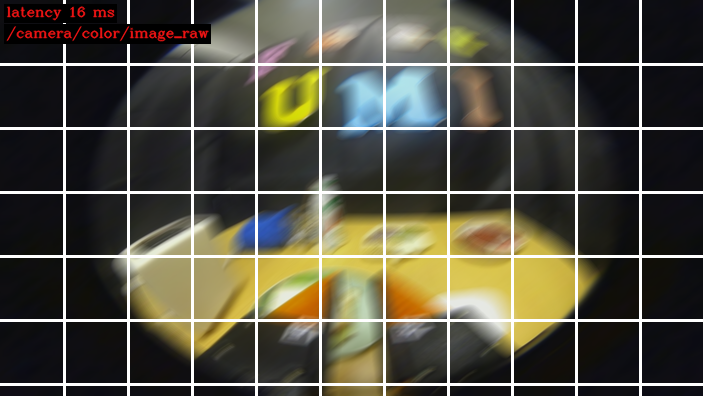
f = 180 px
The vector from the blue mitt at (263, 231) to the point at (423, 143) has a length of 60.9 cm.
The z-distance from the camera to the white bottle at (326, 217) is 43.4 cm.
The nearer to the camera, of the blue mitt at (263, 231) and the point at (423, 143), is the blue mitt at (263, 231).
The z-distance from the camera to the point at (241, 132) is 73.3 cm.
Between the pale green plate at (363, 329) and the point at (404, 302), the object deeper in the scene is the pale green plate at (363, 329).
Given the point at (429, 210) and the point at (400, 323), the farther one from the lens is the point at (429, 210).
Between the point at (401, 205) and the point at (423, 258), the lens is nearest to the point at (423, 258).
